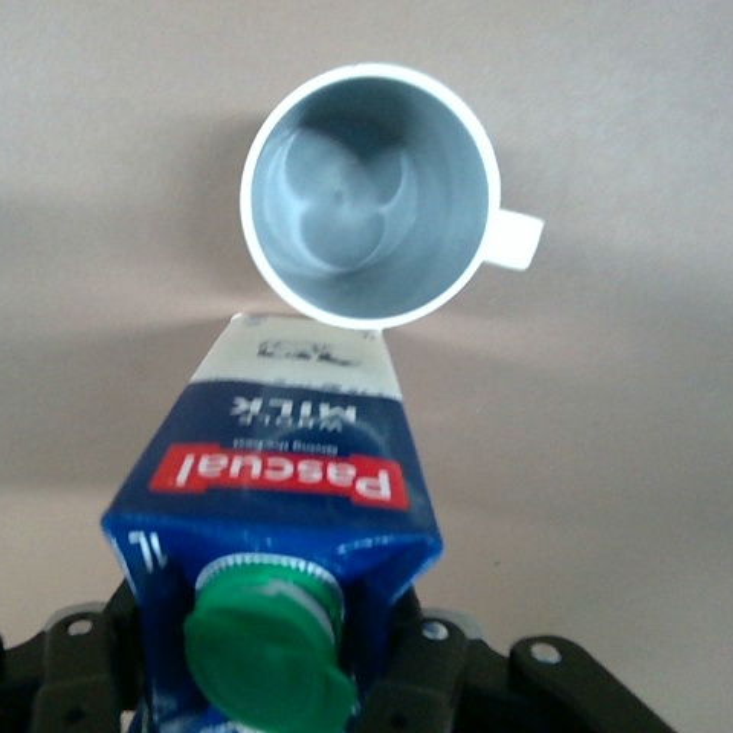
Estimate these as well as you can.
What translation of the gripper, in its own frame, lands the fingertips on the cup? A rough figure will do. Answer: Right 4 cm, then up 13 cm, then forward 13 cm
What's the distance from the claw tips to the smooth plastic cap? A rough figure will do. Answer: 6 cm
